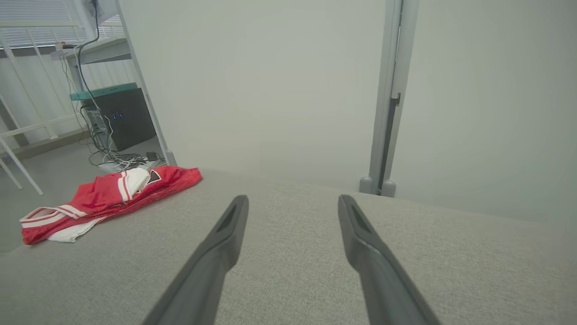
Prompt: Compare the spot at 244,43 with the spot at 257,251: which one is closer to the camera?
Response: spot at 257,251

Prompt: Along the viewing direction, how far away is the spot at 180,235, in inches? Number only.
Response: 14

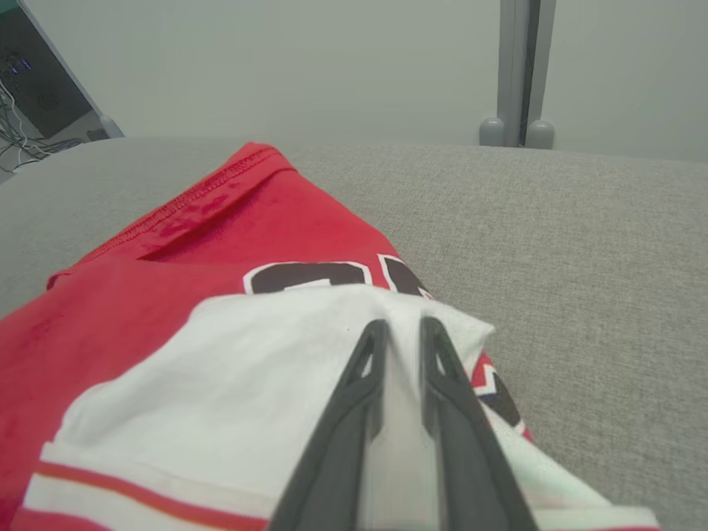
Prompt: Compare the spot at 561,247 with the spot at 65,358: which one is closer to the camera?
Response: spot at 65,358

Prompt: Along the viewing direction, how far away is the spot at 684,105, in inches? Number only.
Response: 17

